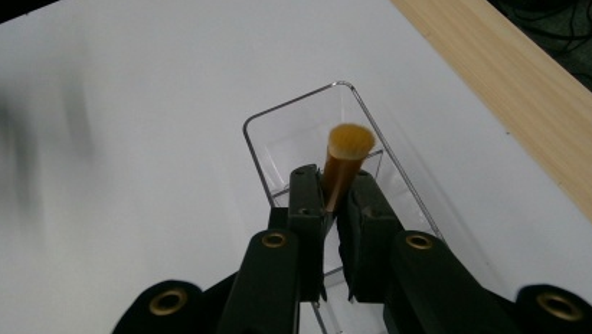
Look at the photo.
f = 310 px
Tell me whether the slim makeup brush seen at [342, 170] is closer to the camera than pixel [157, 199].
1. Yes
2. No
1
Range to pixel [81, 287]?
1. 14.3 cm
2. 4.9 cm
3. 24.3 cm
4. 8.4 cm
3
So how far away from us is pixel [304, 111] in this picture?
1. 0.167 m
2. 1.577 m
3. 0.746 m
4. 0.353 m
1
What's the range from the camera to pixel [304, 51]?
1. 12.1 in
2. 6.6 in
1
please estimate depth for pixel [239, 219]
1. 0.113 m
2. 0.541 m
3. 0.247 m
3
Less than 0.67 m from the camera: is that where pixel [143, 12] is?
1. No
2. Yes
2
